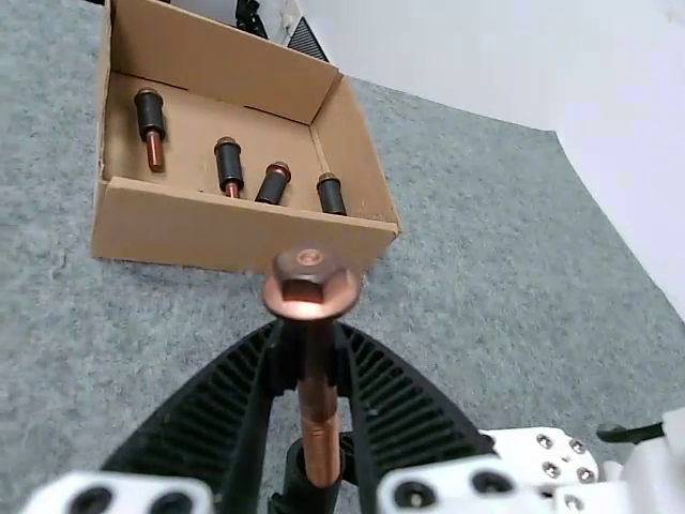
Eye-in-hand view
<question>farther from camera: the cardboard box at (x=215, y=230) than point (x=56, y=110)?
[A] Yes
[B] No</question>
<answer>B</answer>
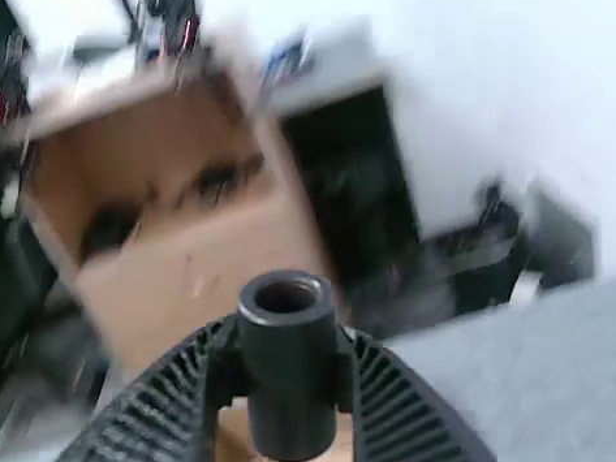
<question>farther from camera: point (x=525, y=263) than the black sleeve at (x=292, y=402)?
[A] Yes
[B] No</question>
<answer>A</answer>
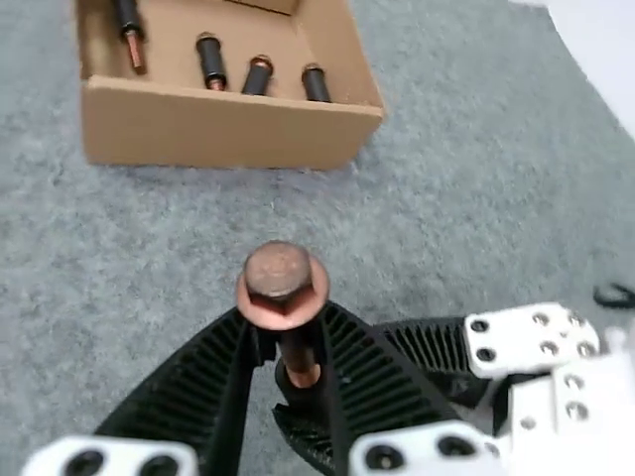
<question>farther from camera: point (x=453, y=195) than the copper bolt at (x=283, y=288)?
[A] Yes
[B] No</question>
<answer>A</answer>
